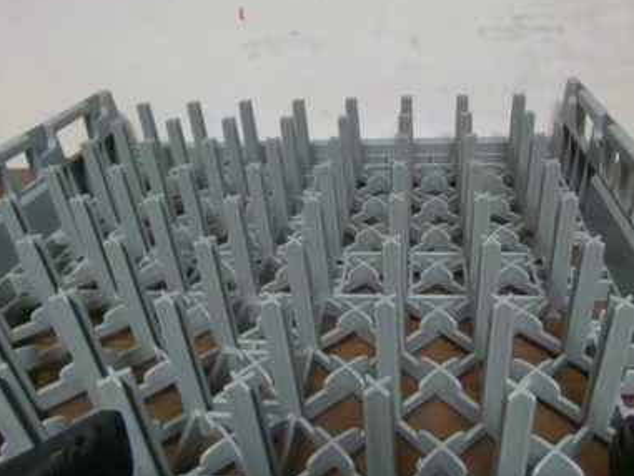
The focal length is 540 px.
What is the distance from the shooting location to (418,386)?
303 millimetres

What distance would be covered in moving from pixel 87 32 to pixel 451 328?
497 mm

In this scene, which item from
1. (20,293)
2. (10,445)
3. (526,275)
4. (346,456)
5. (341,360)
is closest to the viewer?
(346,456)

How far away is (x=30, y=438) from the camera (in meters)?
0.287

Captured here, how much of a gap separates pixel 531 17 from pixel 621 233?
267 millimetres

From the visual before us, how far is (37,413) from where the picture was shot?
0.309 meters

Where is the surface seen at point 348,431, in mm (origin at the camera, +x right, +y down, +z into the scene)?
(16, 97, 267)

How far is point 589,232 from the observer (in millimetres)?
405

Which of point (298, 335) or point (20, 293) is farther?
point (20, 293)

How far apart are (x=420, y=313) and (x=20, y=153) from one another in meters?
0.353

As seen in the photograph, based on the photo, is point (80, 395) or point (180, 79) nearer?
point (80, 395)

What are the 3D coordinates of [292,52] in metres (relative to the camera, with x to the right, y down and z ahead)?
(-0.024, -0.191, 0.566)

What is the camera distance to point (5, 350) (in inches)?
12.27

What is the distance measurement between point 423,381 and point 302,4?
0.405 meters

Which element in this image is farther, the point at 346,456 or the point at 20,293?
the point at 20,293

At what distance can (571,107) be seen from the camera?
0.484 m

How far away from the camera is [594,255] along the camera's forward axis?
270 mm

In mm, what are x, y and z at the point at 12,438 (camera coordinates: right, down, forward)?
(-151, 101, 283)

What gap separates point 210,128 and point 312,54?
0.472 ft

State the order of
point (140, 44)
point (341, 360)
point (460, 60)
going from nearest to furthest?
point (341, 360) < point (460, 60) < point (140, 44)

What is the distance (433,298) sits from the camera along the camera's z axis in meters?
0.362

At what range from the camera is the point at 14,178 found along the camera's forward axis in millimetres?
493

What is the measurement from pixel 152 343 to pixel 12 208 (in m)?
0.180
